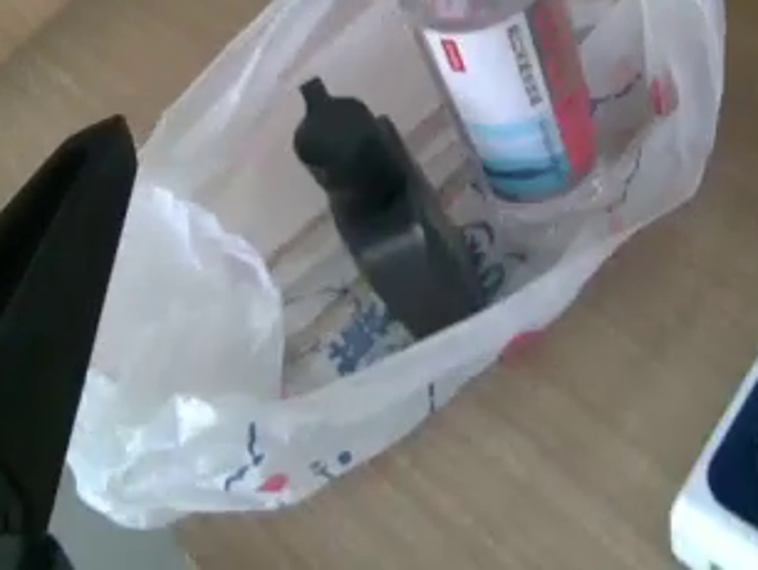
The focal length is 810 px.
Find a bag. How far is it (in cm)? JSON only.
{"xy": [194, 444], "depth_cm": 31.1}
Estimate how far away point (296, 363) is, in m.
0.388
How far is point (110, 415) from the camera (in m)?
0.312
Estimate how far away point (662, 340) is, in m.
0.346
